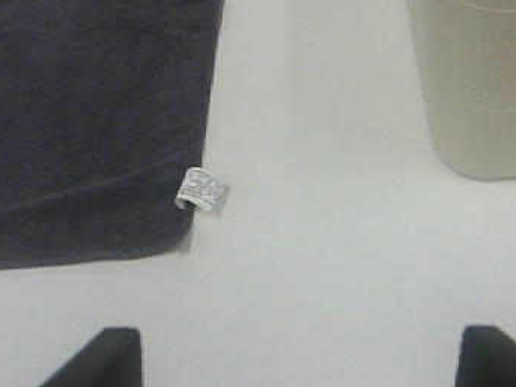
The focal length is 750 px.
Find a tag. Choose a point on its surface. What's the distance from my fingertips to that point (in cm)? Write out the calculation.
Where the fingertips would meet: pixel (298, 380), depth ≈ 12.0 cm
Tag: pixel (202, 190), depth ≈ 47.6 cm
Ahead = object depth - fingertip depth = 47.6 - 12.0 = 35.6 cm
Right of the fingertips ≈ -6.0 cm
Down from the fingertips ≈ -2.8 cm
Distance = √(ahead² + right² + down²) = √(35.6² + (-6.0)² + (-2.8)²) = 36.2 cm
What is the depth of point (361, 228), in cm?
45.5
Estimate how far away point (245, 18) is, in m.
0.590
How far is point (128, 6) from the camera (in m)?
0.605
